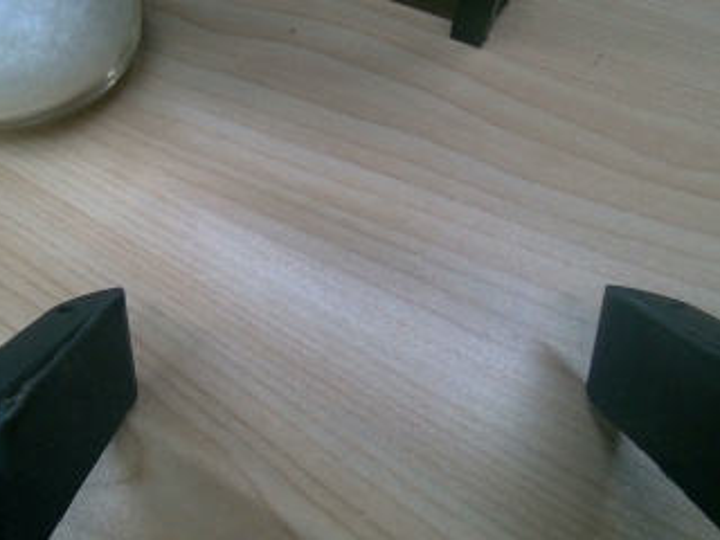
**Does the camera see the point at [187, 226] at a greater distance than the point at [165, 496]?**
Yep.

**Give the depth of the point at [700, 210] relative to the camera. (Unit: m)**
Roughly 0.102 m.

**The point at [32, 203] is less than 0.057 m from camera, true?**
Nope.

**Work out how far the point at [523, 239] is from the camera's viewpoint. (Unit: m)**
Roughly 0.095 m from the viewpoint.

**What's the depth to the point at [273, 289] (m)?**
It's 0.086 m away.

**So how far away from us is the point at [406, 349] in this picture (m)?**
Maybe 0.083 m.

